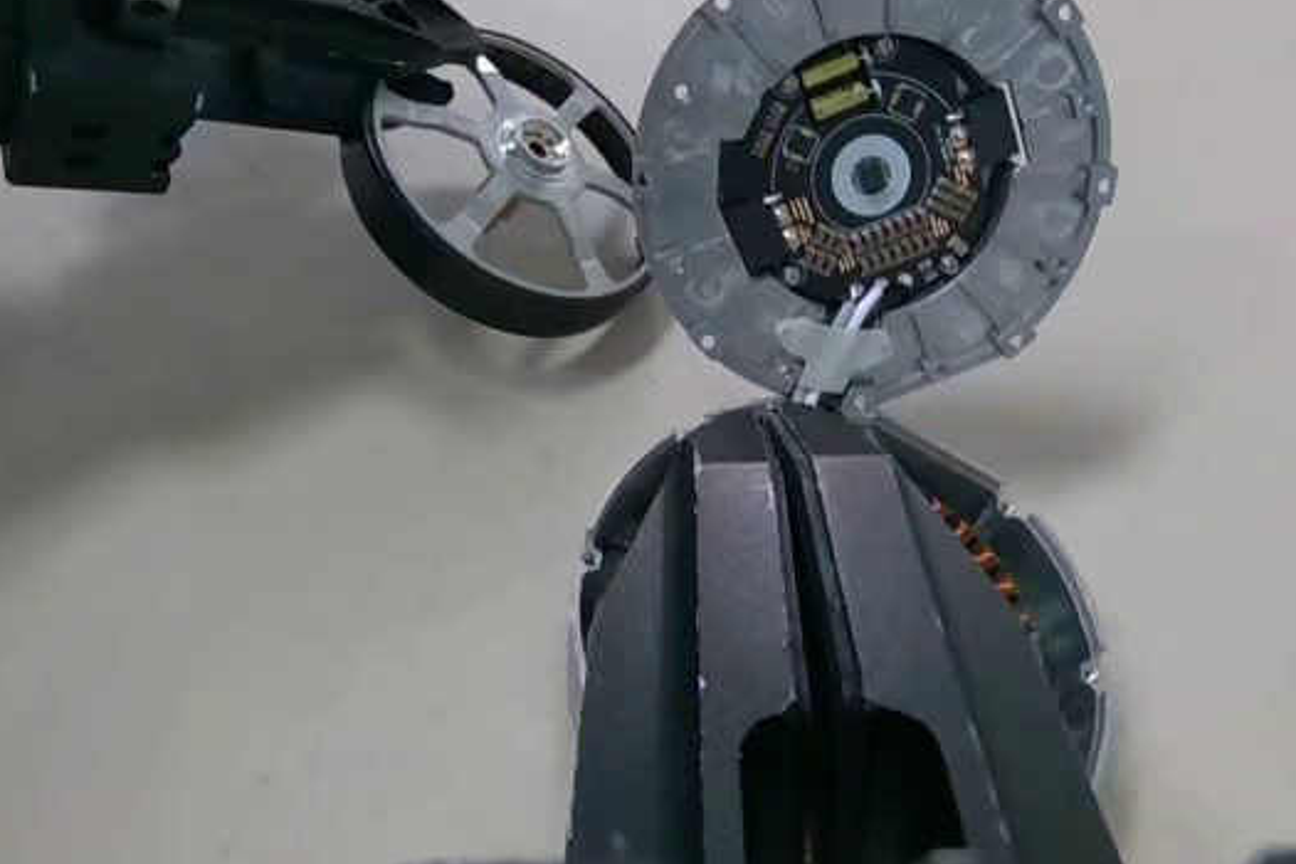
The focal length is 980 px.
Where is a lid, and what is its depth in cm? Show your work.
Location: (875, 176)
Opposite edges: (645, 256), (1099, 74)
Span in pixels = √((1099 − 645)² + (256 − 74)²) = 489 px
Physical span ≈ 9.0 cm
Distance from the camera = focal length × physical span ÷ span in pixels = 980 × 9.0 ÷ 489 = 18.0 cm
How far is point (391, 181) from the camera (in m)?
0.205
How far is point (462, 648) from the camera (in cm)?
18.0
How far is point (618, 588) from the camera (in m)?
0.075
